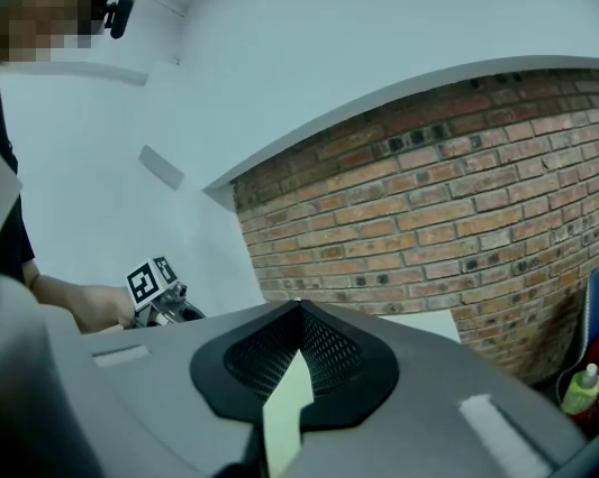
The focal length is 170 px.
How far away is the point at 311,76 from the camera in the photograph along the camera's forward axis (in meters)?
0.327

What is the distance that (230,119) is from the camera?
488 millimetres

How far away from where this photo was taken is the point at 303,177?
58.2cm

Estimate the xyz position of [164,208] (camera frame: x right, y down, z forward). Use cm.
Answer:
(-61.8, -12.8, 65.2)

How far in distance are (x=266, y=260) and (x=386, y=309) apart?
529 millimetres

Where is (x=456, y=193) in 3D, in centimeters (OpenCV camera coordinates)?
(44.2, -11.7, 36.0)

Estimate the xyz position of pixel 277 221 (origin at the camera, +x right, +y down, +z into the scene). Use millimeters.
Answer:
(-93, -71, 690)

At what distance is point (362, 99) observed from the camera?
0.309 m

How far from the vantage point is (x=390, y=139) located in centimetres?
41.1

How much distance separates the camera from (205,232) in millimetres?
675

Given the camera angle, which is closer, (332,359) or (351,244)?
(332,359)

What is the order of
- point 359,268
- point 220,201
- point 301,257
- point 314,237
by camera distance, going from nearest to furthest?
1. point 359,268
2. point 314,237
3. point 301,257
4. point 220,201

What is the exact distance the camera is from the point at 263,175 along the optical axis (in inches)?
26.27

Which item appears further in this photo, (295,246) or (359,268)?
(295,246)

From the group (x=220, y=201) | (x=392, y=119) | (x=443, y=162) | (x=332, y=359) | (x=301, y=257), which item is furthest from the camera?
(x=220, y=201)

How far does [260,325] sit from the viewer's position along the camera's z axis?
7.9 centimetres

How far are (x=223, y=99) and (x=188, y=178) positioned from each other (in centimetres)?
35.7

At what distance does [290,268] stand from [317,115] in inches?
22.39

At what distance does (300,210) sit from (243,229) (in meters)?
0.338

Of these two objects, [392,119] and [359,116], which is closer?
[392,119]

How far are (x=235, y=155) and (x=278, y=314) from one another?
0.576 meters

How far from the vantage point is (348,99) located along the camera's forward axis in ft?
1.018

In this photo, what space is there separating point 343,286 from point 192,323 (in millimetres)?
594
